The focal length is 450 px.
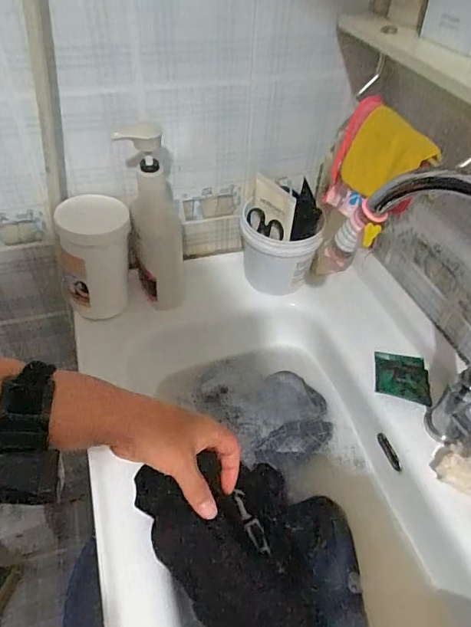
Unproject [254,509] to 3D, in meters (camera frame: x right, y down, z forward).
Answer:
(0.024, 0.249, 0.577)

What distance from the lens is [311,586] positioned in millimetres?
521

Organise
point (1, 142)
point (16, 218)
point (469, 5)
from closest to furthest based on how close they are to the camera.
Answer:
point (469, 5)
point (1, 142)
point (16, 218)

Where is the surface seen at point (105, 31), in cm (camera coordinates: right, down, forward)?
(-15.2, -33.1, 53.1)

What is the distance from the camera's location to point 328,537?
560 mm

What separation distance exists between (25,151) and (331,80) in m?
0.42

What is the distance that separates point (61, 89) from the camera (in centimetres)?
55.0

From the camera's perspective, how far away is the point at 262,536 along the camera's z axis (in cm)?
55.2

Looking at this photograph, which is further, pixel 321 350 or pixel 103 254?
pixel 321 350

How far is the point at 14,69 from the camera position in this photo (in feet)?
1.74

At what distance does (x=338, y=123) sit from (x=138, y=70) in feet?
0.92

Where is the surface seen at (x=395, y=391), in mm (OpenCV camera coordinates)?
(212, 103, 600)

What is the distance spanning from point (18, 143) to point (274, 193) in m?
0.34

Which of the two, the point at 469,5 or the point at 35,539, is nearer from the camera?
the point at 469,5

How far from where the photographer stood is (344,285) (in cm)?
72.9

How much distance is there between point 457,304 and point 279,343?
27.2 cm

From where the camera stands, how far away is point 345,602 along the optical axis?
1.675 ft

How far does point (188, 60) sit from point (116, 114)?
0.11 m

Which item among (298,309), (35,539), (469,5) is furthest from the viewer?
(35,539)

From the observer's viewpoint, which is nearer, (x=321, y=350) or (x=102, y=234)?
(x=102, y=234)

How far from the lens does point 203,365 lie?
73.8 centimetres

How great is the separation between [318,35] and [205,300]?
1.312 feet

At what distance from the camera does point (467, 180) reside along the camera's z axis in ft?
1.22
